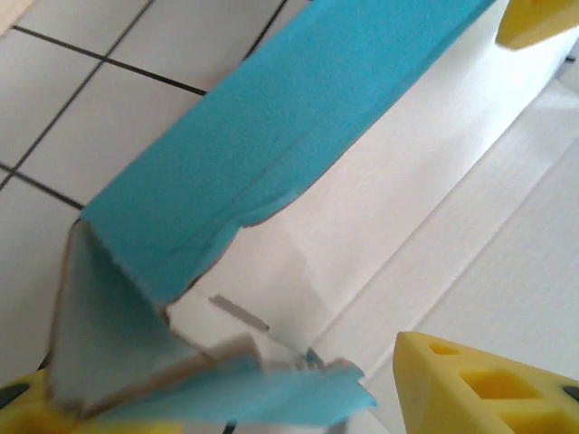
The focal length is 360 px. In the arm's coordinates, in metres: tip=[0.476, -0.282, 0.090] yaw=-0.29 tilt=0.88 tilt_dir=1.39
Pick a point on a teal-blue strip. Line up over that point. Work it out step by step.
Teal-blue strip: pixel (282, 117)
Spot straight below the gripper: (315, 360)
Offset right in the image ≈ 0.005 m (measured in the arm's xy plane; from this camera angle, the point appears left of the landing spot)
Offset up in the image ≈ 0.033 m
Image right, in the arm's axes = (cos(yaw), sin(yaw)) = (cos(-0.29), sin(-0.29)) = (0.958, -0.286)
Image up, in the arm's axes = (-sin(yaw), cos(yaw)) = (0.286, 0.958)
Move = offset right * image right + offset up * image up = 0.005 * (0.958, -0.286) + 0.033 * (0.286, 0.958) = (0.014, 0.030) m
Goal = tip + move = (0.476, -0.282) + (0.014, 0.030) = (0.490, -0.252) m
Distance to move = sqrt(0.014^2 + 0.030^2) = 0.033 m
Already lined up (within 0.02 m)? 0.033 >= 0.02, so no
